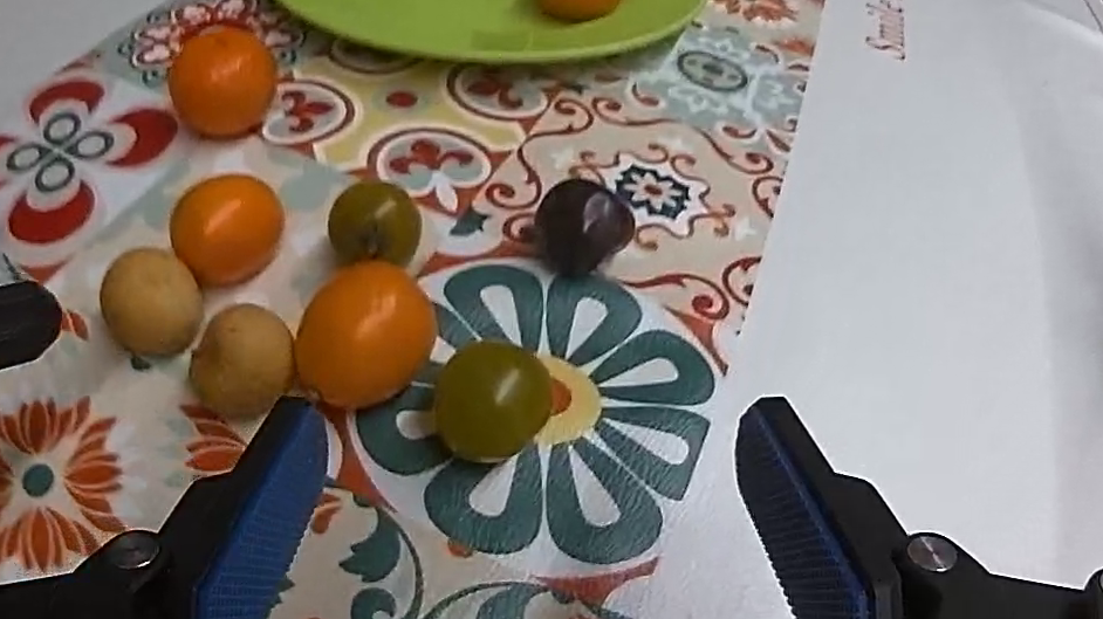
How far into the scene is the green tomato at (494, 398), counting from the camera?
It's roughly 156mm from the lens.

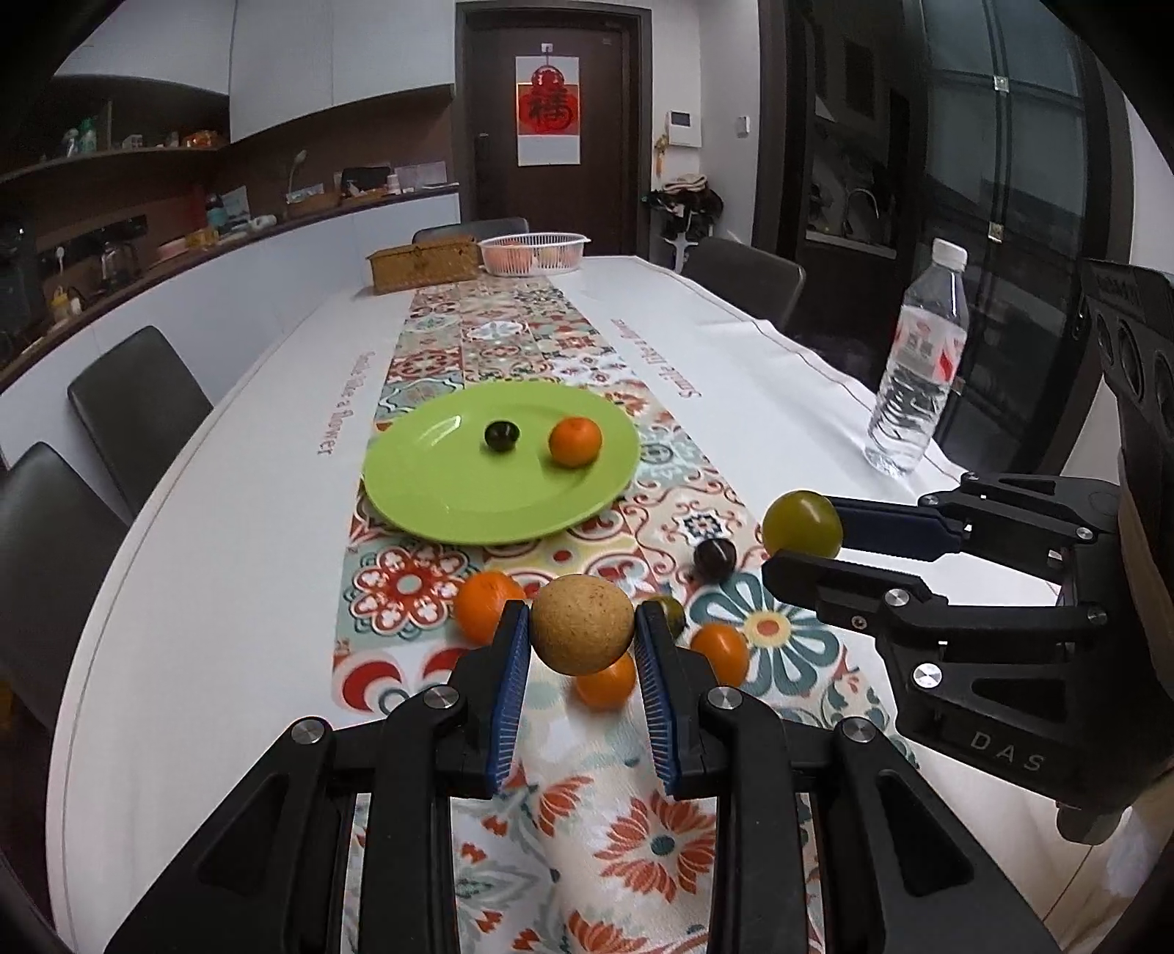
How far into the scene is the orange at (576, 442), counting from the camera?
It's roughly 332mm from the lens.

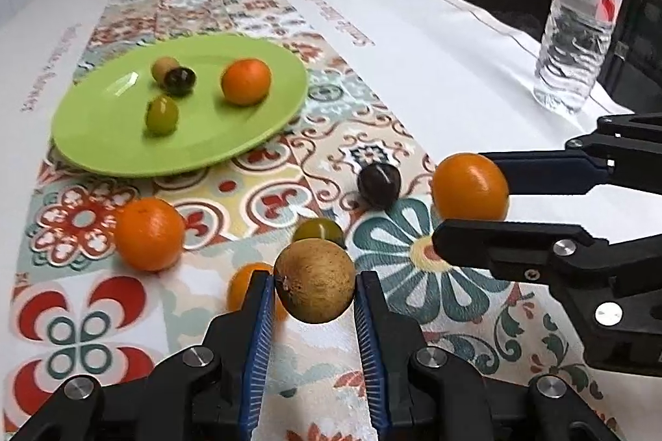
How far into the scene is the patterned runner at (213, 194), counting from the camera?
It's roughly 249mm from the lens.

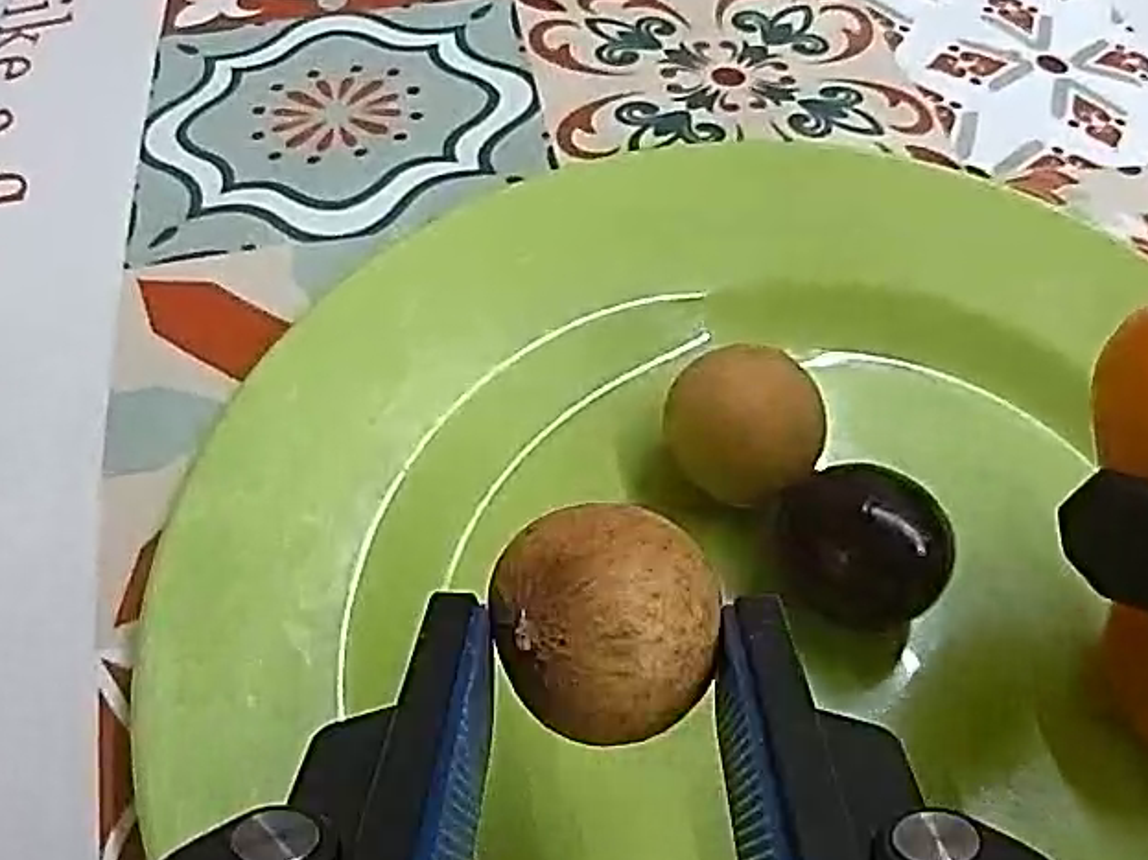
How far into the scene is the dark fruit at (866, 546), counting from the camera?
It's roughly 169mm from the lens.

